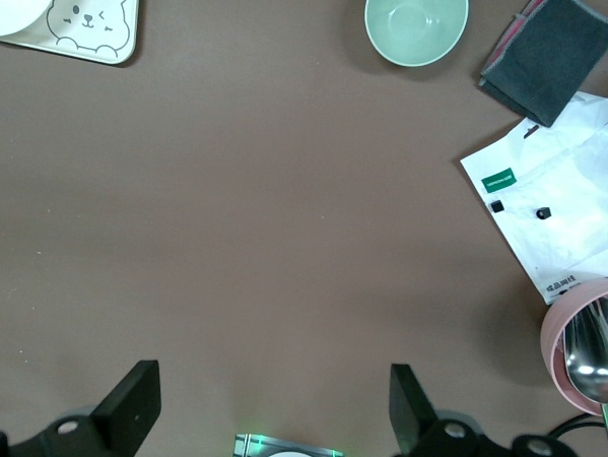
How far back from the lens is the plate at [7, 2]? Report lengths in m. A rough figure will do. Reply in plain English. Roughly 0.53 m.
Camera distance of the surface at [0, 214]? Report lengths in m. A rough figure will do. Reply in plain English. About 0.61 m from the camera.
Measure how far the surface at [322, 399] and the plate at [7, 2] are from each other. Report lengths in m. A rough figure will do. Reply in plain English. 0.75 m or so.
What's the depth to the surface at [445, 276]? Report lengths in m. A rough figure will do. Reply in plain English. Looks like 0.59 m.
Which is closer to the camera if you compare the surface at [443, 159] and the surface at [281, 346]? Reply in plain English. That's the surface at [443, 159].
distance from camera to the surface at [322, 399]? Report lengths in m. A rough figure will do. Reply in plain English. About 0.66 m from the camera.
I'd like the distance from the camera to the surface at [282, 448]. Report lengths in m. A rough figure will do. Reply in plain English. 0.70 m.
